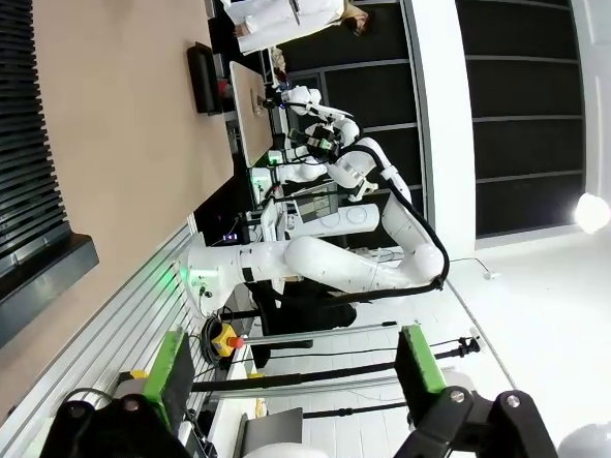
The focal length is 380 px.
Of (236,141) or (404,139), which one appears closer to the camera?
(236,141)

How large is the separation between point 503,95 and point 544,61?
2.962ft

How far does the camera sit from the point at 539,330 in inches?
127.14

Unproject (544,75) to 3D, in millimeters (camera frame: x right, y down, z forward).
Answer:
(3424, -2184, 4270)

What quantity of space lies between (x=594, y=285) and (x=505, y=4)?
383.9 cm

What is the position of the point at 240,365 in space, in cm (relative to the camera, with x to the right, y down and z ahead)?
(-22.3, 47.1, 122.0)

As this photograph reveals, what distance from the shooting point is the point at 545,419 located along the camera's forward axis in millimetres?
2231

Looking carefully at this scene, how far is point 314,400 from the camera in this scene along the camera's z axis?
3059 mm

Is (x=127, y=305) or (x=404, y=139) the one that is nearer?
(x=127, y=305)

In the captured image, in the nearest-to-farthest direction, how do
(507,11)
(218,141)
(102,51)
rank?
(102,51)
(218,141)
(507,11)

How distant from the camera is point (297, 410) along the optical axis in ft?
3.640

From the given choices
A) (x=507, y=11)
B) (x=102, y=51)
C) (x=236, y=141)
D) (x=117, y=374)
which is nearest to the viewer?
(x=102, y=51)

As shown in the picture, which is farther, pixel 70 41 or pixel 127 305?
pixel 127 305

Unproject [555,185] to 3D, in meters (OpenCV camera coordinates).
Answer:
(3.884, -0.675, 4.881)

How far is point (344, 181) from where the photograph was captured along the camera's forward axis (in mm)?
1147

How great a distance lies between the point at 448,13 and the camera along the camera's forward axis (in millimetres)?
3955

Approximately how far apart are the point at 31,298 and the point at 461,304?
427.3 cm

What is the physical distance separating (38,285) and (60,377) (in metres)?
0.323

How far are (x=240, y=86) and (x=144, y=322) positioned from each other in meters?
1.594

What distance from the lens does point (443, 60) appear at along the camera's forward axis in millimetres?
4199

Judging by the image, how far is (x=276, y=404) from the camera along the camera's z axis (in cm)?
307.1

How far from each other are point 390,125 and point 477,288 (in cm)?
238.0

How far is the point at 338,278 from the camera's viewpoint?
97.7 centimetres
